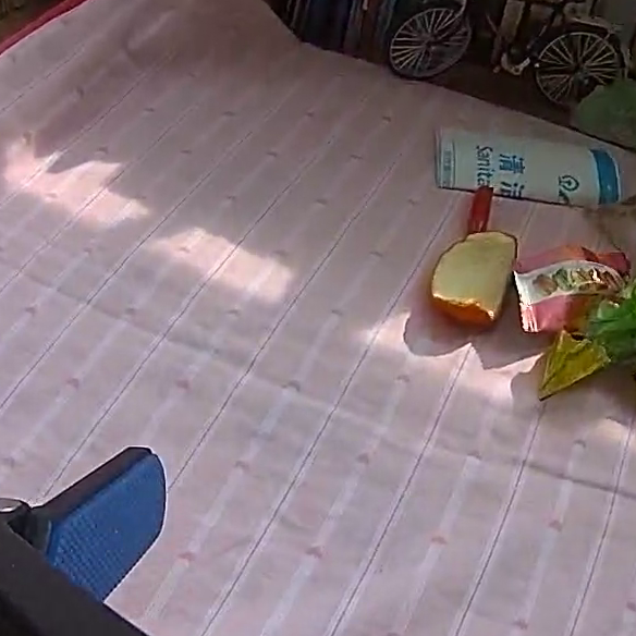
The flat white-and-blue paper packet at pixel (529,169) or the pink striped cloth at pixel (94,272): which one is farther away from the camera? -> the flat white-and-blue paper packet
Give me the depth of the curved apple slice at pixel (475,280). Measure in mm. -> The curved apple slice at pixel (475,280) sits about 422 millimeters away.
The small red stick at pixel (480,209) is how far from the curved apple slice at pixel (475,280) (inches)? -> Best guess: 2.6 inches.
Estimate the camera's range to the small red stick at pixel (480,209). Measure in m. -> Looks like 0.473 meters.
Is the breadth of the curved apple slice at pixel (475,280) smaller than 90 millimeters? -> Yes
